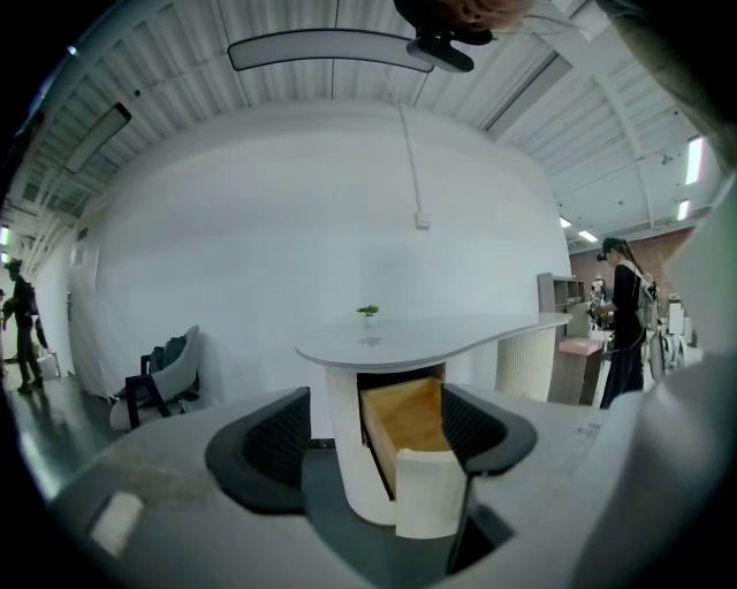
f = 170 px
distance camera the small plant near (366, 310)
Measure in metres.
0.740 metres

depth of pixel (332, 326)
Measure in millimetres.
843 millimetres

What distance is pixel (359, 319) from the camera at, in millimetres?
867 millimetres

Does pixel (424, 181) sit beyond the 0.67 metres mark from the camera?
yes

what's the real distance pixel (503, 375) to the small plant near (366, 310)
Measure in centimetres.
73.3 centimetres

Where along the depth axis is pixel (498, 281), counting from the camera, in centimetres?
103.7 centimetres

